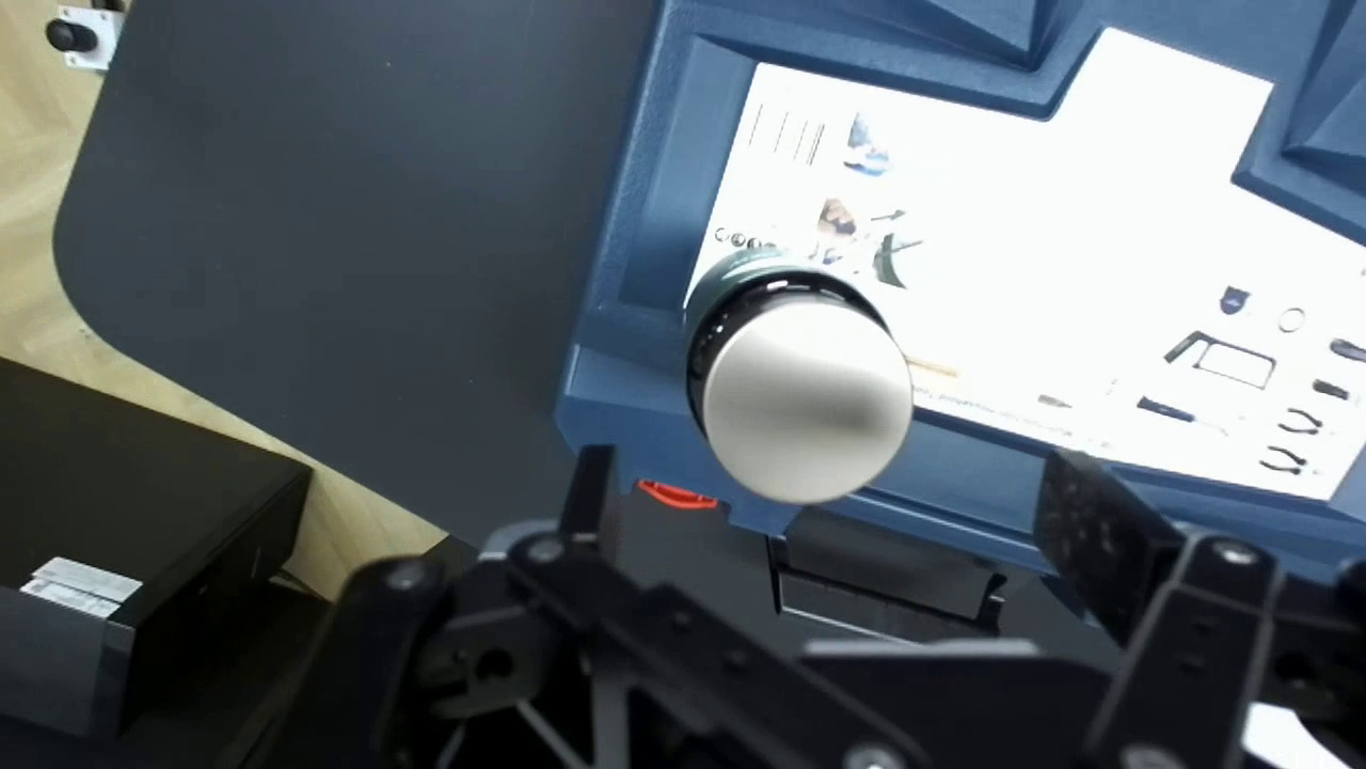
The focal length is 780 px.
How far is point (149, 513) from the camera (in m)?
1.034
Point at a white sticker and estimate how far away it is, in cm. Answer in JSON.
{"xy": [82, 578], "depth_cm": 89.8}
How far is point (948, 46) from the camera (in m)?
0.278
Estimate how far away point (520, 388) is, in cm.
42.0
